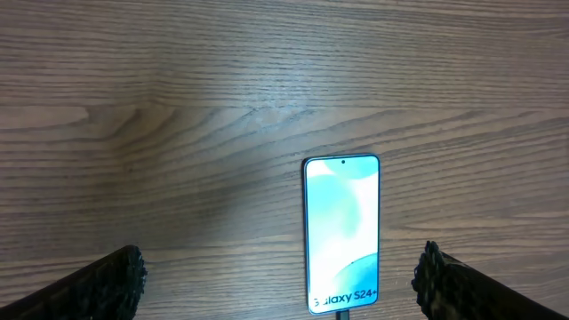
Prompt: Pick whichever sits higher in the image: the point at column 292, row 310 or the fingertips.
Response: the fingertips

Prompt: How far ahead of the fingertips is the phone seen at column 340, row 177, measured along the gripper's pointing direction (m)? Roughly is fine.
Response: 0.17 meters

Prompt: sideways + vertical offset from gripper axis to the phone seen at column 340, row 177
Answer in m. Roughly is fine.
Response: right: 0.05 meters; down: 0.06 meters

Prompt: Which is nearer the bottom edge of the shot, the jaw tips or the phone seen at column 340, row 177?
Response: the jaw tips

